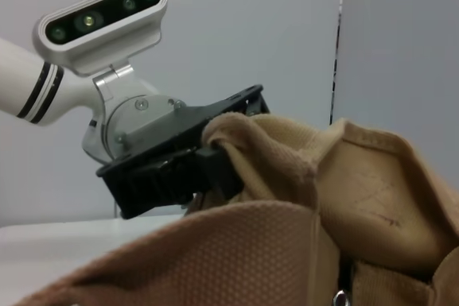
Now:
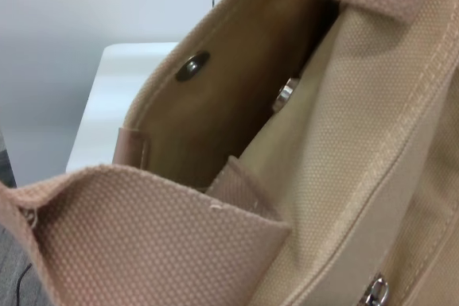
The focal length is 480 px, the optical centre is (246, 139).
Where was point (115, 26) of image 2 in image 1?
[6, 209]
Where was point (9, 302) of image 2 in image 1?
out of view
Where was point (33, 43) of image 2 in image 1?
out of view
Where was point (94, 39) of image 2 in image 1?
out of view
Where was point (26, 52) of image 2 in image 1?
out of view
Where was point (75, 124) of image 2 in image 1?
out of view
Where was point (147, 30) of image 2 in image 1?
[42, 212]
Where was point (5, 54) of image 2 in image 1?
out of view
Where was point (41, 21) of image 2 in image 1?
out of view
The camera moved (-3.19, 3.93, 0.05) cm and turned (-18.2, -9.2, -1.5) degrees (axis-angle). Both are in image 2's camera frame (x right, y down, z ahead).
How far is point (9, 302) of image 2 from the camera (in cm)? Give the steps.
Same point in image 1: out of view, so can't triangulate
Depth ≈ 128.5 cm
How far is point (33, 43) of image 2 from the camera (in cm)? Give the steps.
Same point in image 1: out of view, so can't triangulate
Depth ≈ 80.3 cm
